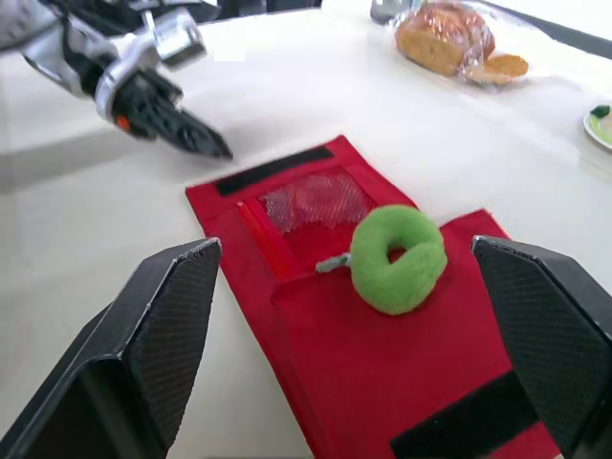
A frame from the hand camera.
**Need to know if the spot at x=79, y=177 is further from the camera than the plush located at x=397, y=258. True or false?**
true

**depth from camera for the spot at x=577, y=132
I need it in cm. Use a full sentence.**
The spot at x=577, y=132 is at a depth of 45.3 centimeters.

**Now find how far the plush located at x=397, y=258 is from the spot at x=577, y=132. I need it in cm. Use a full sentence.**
The vector from the spot at x=577, y=132 to the plush located at x=397, y=258 has a length of 37.1 centimeters.

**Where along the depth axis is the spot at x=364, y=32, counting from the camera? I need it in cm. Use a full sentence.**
In camera coordinates, the spot at x=364, y=32 has a depth of 65.8 centimeters.

